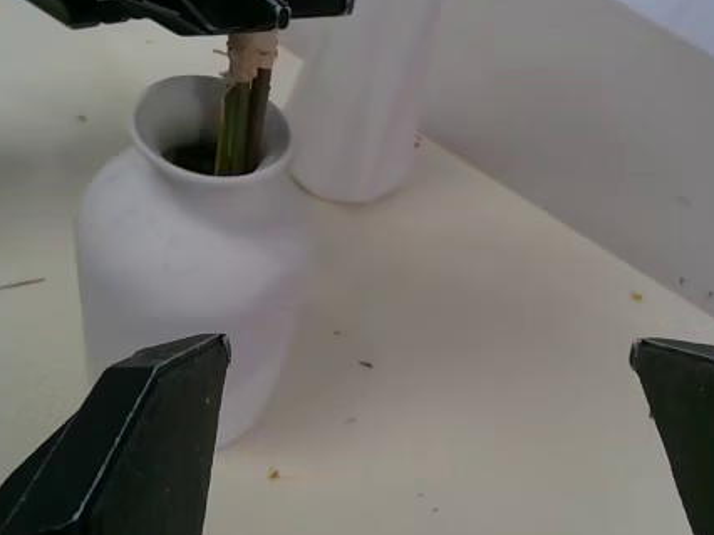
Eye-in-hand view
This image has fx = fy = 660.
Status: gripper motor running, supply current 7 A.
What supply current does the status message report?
The reported supply current is 7 A.
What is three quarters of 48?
36
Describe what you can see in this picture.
A rounded white vase holding a few stems stands on a pale surface scattered with small specks, with another white object behind it and black gripper parts at the edges of the view.
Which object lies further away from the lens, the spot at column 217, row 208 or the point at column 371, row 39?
point at column 371, row 39
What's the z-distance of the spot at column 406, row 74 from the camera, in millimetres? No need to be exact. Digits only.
364
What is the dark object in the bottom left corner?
A black gripper finger
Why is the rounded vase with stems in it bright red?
The vase isn't red; it is white.
